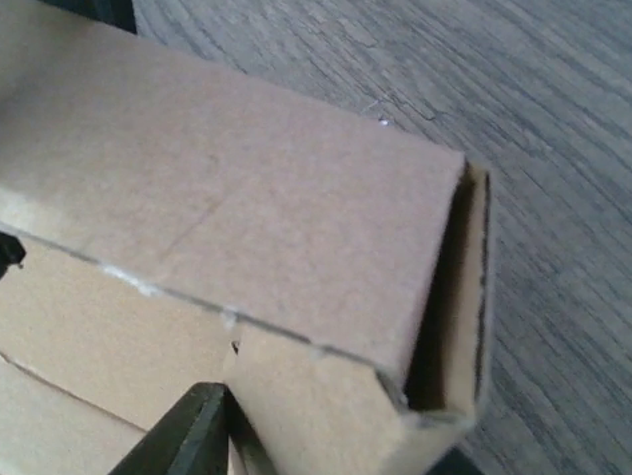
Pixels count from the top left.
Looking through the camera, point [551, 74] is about 7.7 in away.
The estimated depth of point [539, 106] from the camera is 7.5 in.
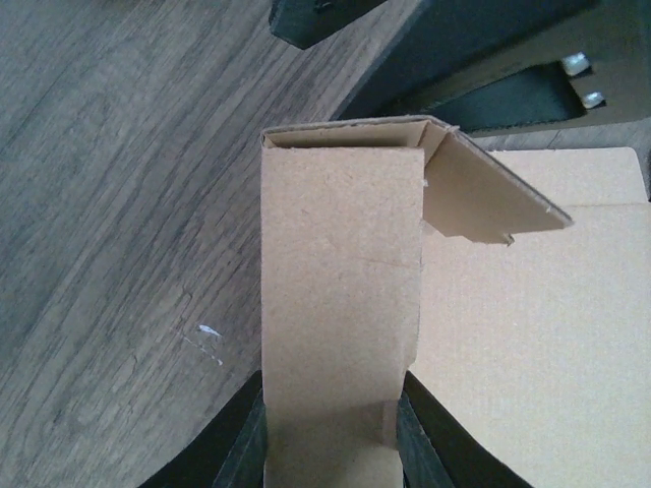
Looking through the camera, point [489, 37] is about 2.3 in away.
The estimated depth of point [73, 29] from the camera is 7.9 in.
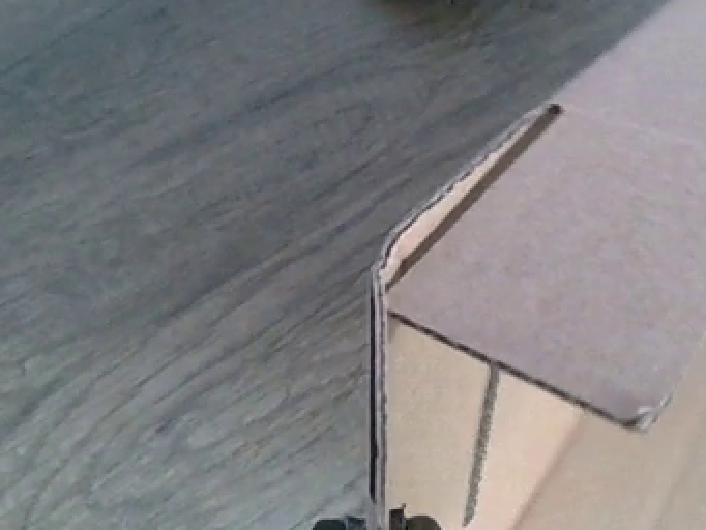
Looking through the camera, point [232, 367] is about 13.7 in away.
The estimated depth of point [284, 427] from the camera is 13.6 in.
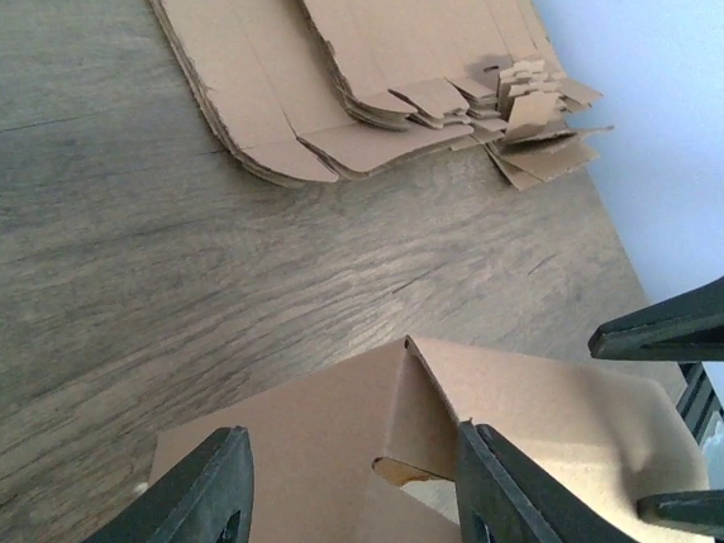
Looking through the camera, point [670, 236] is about 26.9 in away.
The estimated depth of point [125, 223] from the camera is 11.3 in.
